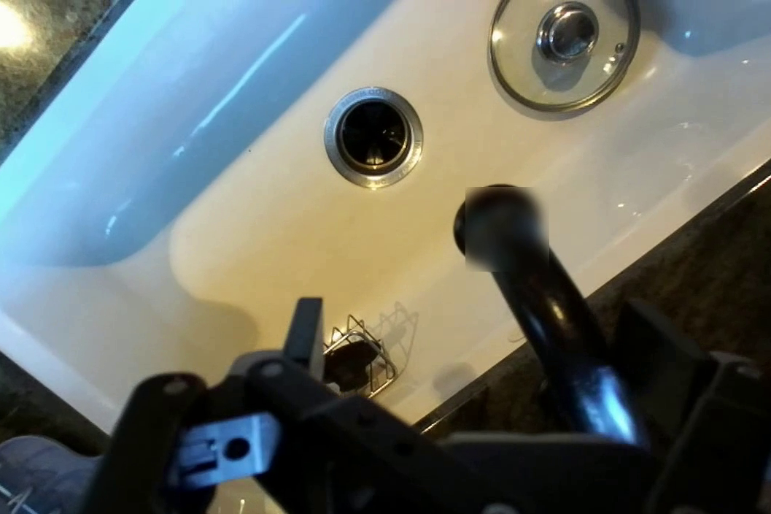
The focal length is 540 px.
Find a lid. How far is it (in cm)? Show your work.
Location: (563, 42)
Edge pixels: (491, 55), (632, 55)
Apparent size = 632 - 491 = 141 px
True size ≈ 14.9 cm
Distance from the camera = focal length · true size / apparent size = 540 · 14.9 / 141 = 57.1 cm
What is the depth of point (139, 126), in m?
0.542
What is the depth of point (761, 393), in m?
0.108
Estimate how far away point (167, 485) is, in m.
0.084
